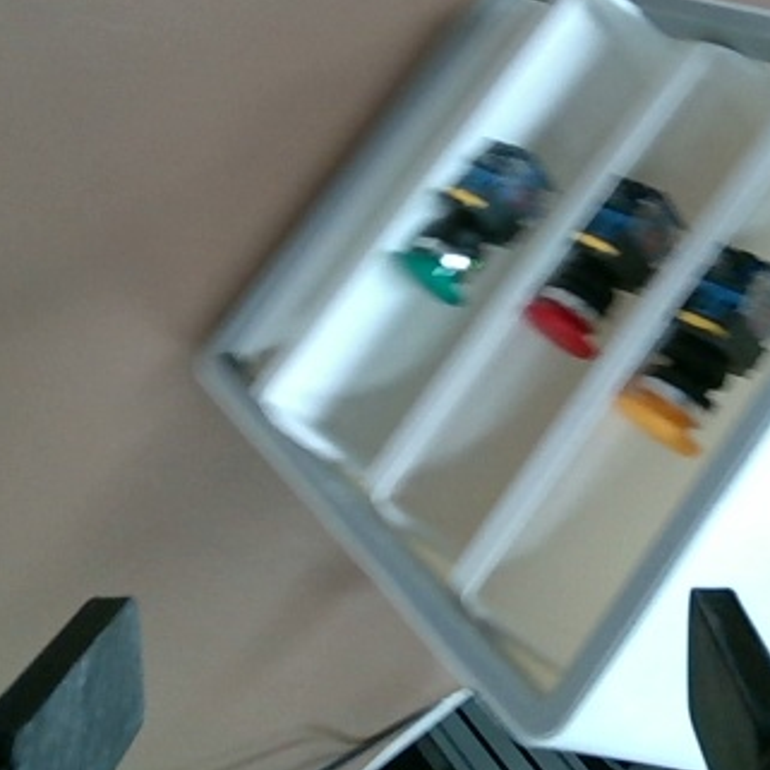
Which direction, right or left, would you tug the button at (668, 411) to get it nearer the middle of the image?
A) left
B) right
A
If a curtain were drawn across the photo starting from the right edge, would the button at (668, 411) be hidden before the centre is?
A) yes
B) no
A
